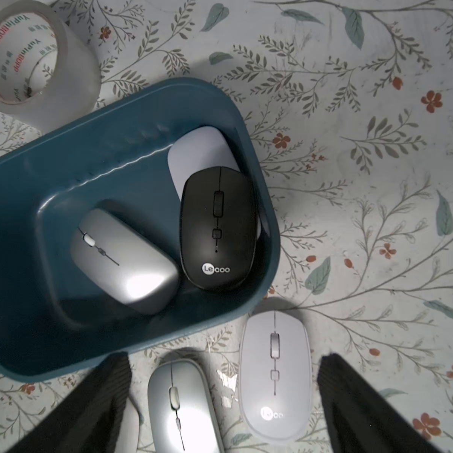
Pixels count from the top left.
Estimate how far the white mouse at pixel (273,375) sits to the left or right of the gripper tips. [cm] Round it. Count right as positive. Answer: +4
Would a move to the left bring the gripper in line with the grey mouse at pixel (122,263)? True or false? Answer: true
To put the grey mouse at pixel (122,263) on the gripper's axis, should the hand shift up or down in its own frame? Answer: down
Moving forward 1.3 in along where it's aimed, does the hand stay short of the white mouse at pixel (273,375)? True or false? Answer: true
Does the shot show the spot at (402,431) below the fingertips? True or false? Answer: true
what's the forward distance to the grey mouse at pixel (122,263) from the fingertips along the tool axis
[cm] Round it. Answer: 12
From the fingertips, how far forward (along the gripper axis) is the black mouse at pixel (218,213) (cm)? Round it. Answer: 10
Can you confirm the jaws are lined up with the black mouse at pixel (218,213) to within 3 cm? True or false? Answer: true
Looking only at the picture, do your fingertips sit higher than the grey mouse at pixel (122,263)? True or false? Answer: false
